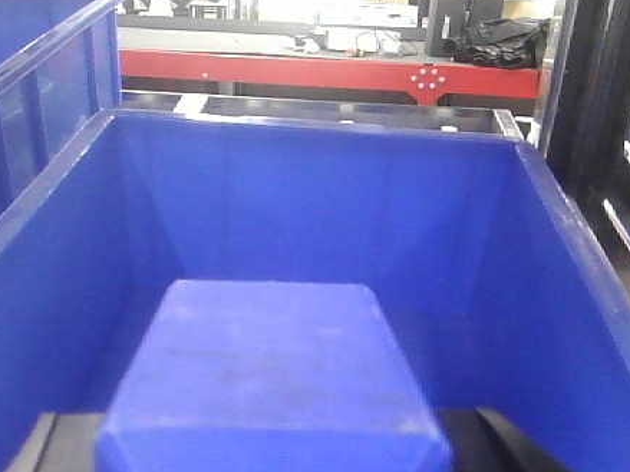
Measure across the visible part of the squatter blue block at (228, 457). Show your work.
True size ≈ 3.8 cm
Edge pixels: (98, 457), (449, 457)
Size in pixels = 449 - 98 = 351 px
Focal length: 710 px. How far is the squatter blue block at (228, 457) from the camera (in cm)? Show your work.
Depth = focal length × true size / size in pixels = 710 × 3.8 / 351 = 7.7 cm
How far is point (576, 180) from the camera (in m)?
0.88
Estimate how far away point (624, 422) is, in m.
0.33
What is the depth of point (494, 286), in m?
0.57
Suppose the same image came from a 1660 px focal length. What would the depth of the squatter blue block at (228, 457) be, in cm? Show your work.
Depth = focal length × true size / size in pixels = 1660 × 3.8 / 351 = 18.0 cm
